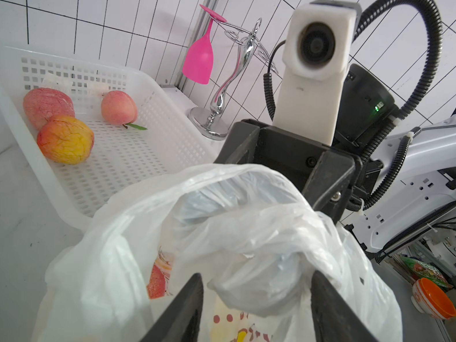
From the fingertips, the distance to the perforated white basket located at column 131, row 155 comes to 419 millimeters.
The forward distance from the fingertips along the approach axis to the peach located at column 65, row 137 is 224 millimeters.
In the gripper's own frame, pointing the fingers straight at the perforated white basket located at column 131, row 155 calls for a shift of 255 millimeters left and 77 millimeters down.
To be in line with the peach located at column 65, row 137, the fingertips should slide 282 millimeters left.
